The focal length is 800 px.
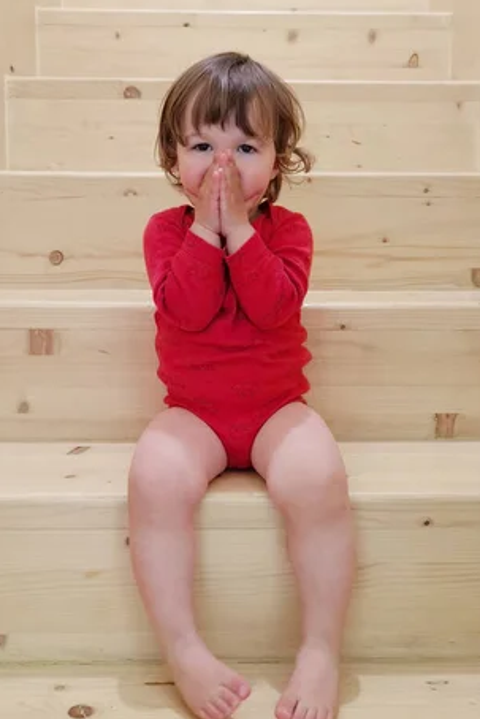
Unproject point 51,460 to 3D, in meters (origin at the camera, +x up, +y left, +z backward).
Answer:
(-0.12, 0.23, -0.97)

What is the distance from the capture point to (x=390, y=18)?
5.49 feet

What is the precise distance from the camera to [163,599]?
785mm

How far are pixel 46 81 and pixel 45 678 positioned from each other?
3.40 feet

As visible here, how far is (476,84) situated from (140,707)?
1.19 metres

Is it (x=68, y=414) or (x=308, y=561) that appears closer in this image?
(x=308, y=561)

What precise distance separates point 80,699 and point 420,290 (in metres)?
0.76

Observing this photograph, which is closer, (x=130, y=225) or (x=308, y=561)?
(x=308, y=561)

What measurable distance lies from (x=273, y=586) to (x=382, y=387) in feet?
1.08

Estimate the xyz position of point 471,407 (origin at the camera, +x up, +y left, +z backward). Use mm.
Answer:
(-64, -308, -1055)

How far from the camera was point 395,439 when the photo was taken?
1.06 m

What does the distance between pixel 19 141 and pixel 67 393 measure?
0.64m

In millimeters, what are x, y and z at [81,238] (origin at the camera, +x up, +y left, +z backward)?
(187, 244, -1227)

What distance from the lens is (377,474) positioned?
35.7 inches

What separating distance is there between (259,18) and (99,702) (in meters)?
1.38

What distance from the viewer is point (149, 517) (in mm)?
803

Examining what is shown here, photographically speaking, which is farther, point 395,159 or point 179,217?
point 395,159

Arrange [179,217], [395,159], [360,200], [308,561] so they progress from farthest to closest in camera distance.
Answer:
[395,159]
[360,200]
[179,217]
[308,561]

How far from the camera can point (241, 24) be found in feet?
5.45

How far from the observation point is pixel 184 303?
0.89 m

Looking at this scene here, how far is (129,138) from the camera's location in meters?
1.45

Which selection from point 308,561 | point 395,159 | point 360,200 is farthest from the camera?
point 395,159

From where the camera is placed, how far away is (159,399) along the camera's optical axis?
3.41 feet
